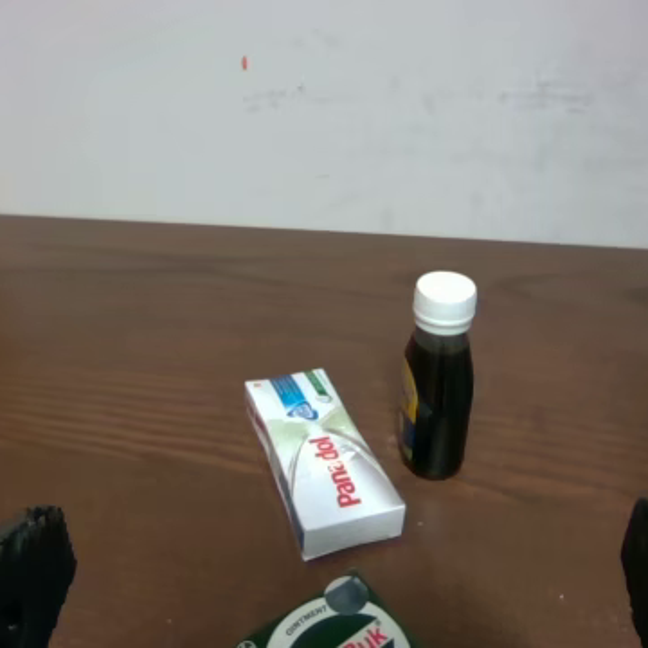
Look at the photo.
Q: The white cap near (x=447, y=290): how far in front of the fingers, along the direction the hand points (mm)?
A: The white cap near (x=447, y=290): 185 mm.
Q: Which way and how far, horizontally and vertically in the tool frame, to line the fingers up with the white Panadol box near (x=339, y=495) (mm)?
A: It's 3 mm right and 122 mm down.
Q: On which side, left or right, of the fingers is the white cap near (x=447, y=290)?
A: Confirmed: right.
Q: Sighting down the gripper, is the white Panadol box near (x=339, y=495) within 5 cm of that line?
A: no
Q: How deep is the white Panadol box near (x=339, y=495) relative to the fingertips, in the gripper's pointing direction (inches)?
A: 5.6 in more.
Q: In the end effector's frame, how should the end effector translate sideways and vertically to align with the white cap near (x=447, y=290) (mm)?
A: Move 53 mm right and 35 mm down.
